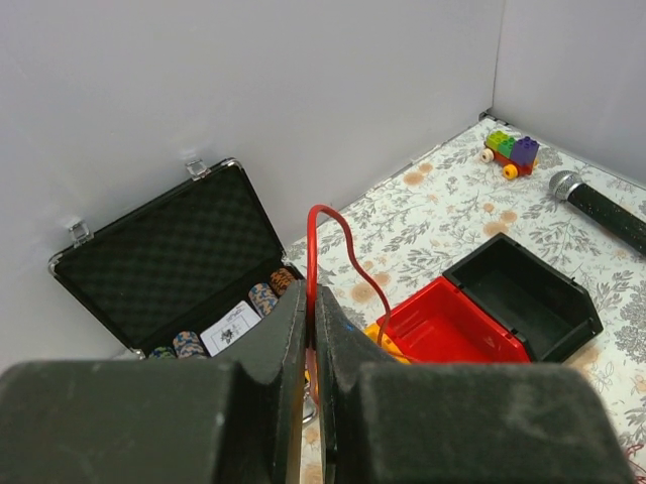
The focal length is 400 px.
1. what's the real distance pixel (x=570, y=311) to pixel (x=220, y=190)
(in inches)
I'd say 20.9 inches.
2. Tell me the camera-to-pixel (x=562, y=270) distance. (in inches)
It's 24.4 inches away.
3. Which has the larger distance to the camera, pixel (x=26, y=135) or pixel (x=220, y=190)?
I think pixel (x=220, y=190).
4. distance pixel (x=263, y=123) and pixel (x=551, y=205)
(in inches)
I get 20.7 inches.
